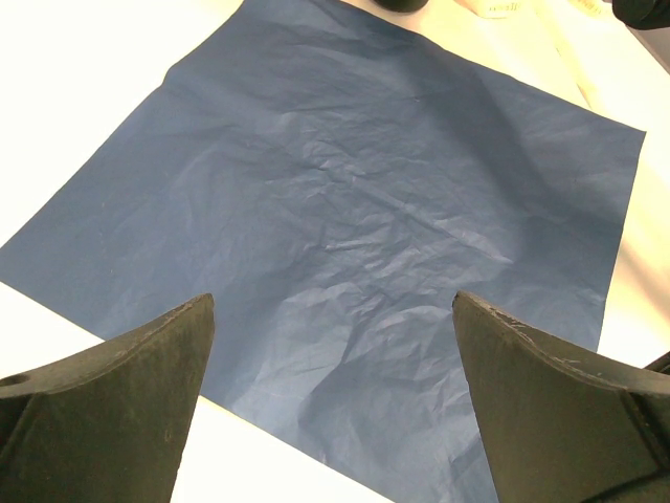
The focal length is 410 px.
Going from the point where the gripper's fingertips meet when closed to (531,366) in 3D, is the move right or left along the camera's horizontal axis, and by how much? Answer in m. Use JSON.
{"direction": "right", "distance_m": 0.045}

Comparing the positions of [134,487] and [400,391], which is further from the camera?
[400,391]

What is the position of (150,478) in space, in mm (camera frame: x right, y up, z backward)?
(-46, -54, -98)

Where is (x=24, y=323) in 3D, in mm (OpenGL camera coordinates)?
(-270, -59, -348)

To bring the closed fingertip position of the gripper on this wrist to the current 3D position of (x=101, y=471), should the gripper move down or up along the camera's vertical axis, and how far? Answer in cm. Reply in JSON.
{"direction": "down", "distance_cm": 2.4}

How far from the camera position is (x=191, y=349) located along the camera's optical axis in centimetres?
12.5

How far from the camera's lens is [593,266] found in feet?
1.506

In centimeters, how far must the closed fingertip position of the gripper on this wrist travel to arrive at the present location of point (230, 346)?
24.4

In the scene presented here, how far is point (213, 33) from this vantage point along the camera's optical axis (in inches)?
20.37

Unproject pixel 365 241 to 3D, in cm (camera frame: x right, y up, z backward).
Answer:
(2.9, 1.4, -43.1)

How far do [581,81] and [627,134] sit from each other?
10.4cm

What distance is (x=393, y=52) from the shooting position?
21.67 inches

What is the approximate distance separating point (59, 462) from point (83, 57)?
54.5 cm

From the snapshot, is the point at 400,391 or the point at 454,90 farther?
the point at 454,90

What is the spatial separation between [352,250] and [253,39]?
31.4cm

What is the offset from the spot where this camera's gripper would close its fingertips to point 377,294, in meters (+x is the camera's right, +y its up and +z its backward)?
(0.040, -0.022, -0.258)

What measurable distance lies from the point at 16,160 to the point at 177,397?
0.426 m

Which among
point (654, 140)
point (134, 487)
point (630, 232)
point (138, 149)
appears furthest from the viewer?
point (654, 140)

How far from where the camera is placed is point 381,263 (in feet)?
1.388

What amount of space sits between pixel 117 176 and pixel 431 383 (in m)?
0.373

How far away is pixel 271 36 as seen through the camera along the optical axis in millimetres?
528

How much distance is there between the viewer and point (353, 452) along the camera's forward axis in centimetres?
34.5

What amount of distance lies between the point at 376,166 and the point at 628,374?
41.7 centimetres

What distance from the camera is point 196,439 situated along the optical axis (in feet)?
1.093

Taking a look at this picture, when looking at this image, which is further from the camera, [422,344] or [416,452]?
[422,344]

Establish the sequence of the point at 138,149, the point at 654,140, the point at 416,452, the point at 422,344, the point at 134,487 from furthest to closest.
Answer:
the point at 654,140 > the point at 138,149 > the point at 422,344 > the point at 416,452 > the point at 134,487

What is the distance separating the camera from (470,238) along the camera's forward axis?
452mm
